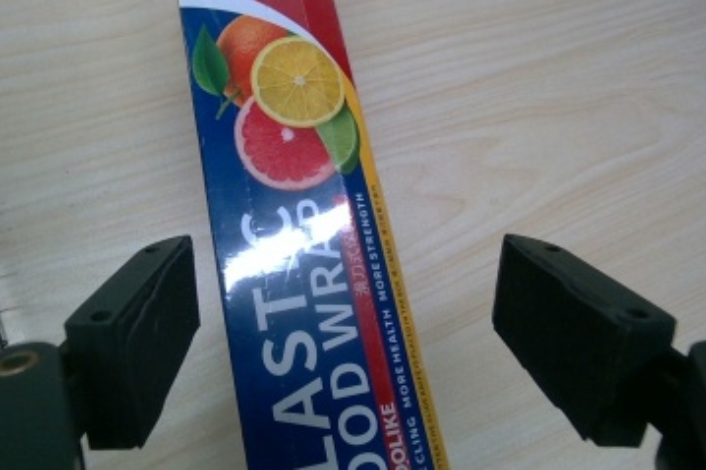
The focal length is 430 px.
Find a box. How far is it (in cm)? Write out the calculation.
Position in the image: (301, 256)
Endpoints: (215, 248), (388, 222)
Size in the image = sqrt((388 - 215)^2 + (248 - 222)^2) = 175 px
Real size ≈ 4.9 cm
Depth = focal length * real size / size in the image = 430 * 4.9 / 175 = 12.0 cm
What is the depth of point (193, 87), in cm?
12.6
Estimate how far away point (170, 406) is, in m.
0.152
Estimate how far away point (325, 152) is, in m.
0.124
